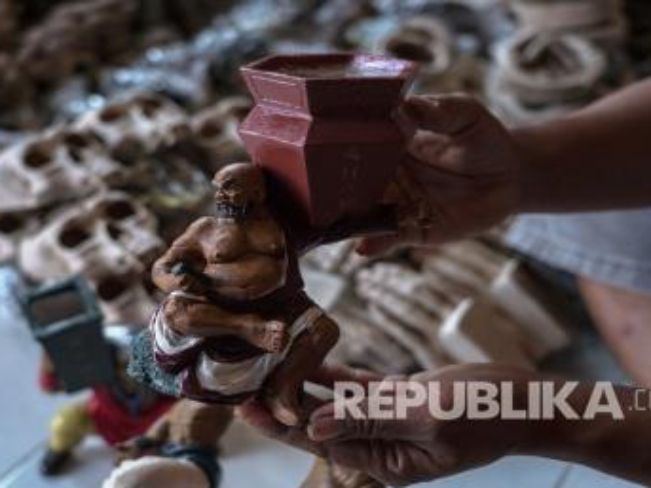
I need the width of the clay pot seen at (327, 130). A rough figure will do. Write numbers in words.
Eleven centimetres

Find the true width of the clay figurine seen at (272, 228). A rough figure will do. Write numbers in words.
Thirteen centimetres

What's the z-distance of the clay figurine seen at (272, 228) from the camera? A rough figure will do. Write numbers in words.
Eighty-three centimetres

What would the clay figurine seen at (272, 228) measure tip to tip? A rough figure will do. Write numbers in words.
Twenty-three centimetres

